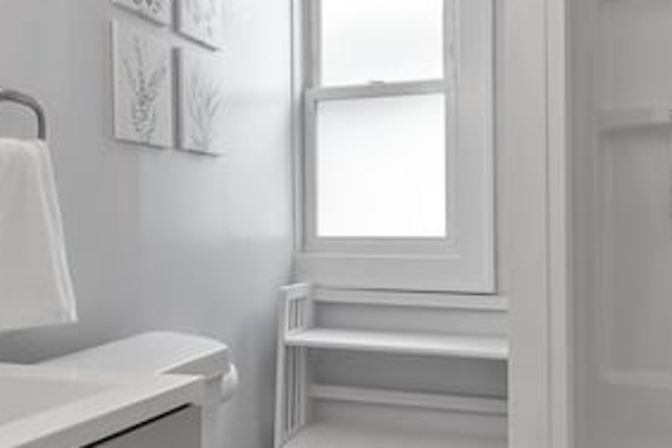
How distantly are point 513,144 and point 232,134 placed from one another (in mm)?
861

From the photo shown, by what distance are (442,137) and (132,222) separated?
44.0 inches

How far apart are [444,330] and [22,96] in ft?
4.77

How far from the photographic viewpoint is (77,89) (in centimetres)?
144

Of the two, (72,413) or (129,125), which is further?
(129,125)

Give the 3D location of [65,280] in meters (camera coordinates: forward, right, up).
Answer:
(1.23, -0.44, -0.09)

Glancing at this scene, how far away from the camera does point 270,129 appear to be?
2271 millimetres

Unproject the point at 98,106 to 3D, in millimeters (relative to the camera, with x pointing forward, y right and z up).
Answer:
(1503, -474, 235)

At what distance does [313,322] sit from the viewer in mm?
2410

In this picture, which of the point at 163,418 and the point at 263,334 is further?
the point at 263,334

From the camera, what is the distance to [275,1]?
2.33 metres

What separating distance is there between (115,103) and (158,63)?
0.64ft

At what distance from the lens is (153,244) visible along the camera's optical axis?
65.8 inches

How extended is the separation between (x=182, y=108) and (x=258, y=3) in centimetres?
61

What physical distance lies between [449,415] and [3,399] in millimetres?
1551

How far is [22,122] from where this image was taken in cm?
130

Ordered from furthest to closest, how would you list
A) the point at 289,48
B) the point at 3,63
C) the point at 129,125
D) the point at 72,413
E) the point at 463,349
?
the point at 289,48 → the point at 463,349 → the point at 129,125 → the point at 3,63 → the point at 72,413

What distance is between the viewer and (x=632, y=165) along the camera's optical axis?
2.09 meters

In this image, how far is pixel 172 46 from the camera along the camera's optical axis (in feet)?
5.77

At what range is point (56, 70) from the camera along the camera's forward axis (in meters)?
1.39

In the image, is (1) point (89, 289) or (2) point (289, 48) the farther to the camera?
(2) point (289, 48)

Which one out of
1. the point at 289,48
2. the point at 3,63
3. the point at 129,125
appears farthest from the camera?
the point at 289,48

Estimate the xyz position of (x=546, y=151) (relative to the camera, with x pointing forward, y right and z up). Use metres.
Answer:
(1.42, 0.40, 0.14)
